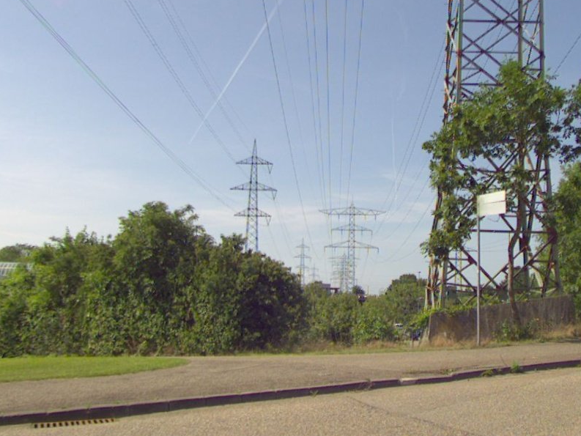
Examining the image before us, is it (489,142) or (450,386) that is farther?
(489,142)

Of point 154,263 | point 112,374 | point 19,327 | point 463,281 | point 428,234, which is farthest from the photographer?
point 19,327

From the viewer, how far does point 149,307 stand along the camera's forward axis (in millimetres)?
22166

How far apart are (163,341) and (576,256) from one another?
52.3 ft

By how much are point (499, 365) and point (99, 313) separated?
621 inches

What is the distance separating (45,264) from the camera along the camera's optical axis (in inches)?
1106

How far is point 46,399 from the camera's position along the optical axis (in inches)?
384

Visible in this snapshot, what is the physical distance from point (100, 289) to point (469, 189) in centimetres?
1290

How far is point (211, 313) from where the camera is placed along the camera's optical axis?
20155 mm

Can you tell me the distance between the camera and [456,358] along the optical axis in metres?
12.7

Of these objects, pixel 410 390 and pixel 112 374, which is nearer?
pixel 410 390

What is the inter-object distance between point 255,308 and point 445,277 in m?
5.34

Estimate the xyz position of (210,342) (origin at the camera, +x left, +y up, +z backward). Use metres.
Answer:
(2.21, -3.34, -20.07)

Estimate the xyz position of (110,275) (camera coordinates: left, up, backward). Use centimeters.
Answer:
(589, -182, -2381)

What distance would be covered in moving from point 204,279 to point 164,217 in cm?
218

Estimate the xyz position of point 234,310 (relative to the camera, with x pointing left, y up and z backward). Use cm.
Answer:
(153, -244, -1973)

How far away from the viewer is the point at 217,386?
10.2 meters

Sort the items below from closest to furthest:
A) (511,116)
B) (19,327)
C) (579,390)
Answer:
(579,390), (511,116), (19,327)

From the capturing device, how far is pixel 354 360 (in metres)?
13.1

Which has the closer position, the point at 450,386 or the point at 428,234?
the point at 450,386

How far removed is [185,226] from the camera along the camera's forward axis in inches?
882

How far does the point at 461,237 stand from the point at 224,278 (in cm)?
653

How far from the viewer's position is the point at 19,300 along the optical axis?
2877 centimetres
